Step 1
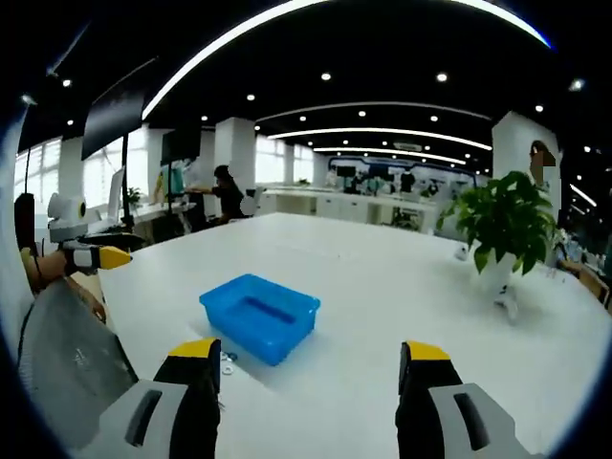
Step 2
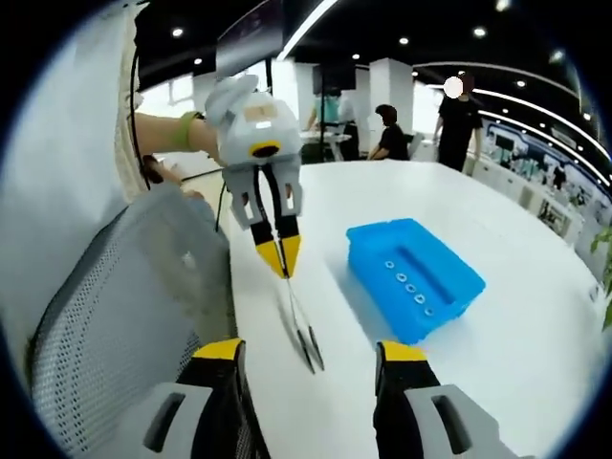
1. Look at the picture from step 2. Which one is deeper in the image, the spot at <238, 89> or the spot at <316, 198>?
spot at <316, 198>
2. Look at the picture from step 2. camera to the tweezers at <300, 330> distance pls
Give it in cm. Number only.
20.6
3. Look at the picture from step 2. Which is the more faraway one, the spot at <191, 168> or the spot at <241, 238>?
spot at <191, 168>
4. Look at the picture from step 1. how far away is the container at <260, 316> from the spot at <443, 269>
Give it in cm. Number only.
50.7
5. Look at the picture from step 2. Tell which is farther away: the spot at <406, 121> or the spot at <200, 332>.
spot at <406, 121>
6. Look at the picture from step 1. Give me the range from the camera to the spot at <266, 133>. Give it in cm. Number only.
400.9
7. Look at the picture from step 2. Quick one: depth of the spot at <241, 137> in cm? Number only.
12.0
